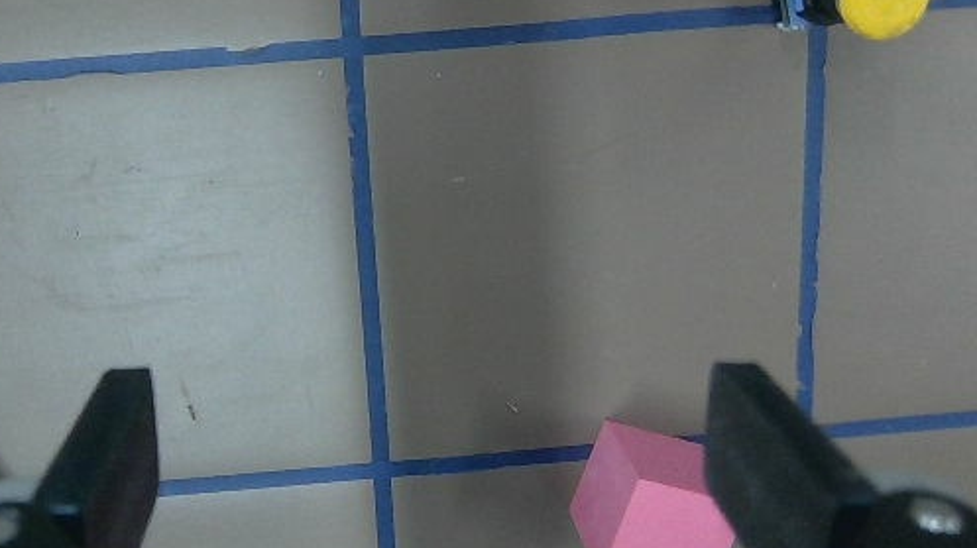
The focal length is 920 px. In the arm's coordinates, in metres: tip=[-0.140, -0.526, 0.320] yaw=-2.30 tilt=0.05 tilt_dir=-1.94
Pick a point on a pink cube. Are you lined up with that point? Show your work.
Pink cube: pixel (655, 535)
Going straight down, the gripper lands at: (370, 116)
Offset right in the picture ≈ 0.139 m
Offset up in the picture ≈ -0.208 m
Picture right, in the arm's axes = (cos(yaw), sin(yaw)) = (cos(-2.30), sin(-2.30)) = (-0.666, -0.746)
Picture up, in the arm's axes = (-sin(yaw), cos(yaw)) = (0.746, -0.666)
Move = offset right * picture right + offset up * picture up = 0.139 * (-0.666, -0.746) + (-0.208) * (0.746, -0.666) = (-0.248, 0.035) m
New position = tip + move = (-0.140, -0.526) + (-0.248, 0.035) = (-0.388, -0.491) m
Length of the move = sqrt((-0.248)^2 + 0.035^2) = 0.250 m
Lined up (within 0.02 m)? 0.250 >= 0.02, so no
